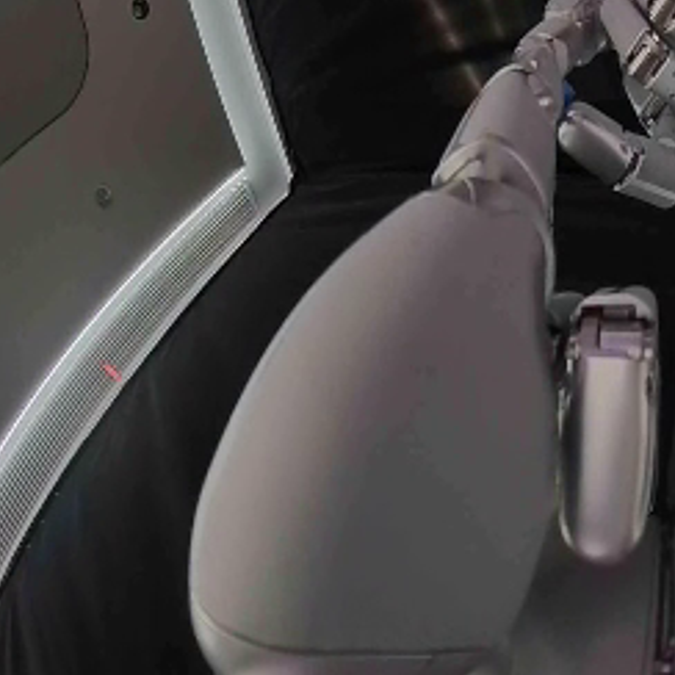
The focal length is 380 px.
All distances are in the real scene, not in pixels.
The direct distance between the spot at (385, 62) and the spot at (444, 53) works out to 20.2 cm.
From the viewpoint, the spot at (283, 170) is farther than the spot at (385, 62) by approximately 46.0 cm.
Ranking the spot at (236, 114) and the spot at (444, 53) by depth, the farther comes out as the spot at (236, 114).
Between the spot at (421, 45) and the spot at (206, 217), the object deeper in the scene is the spot at (206, 217).
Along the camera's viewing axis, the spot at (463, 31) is 95.5 cm out.
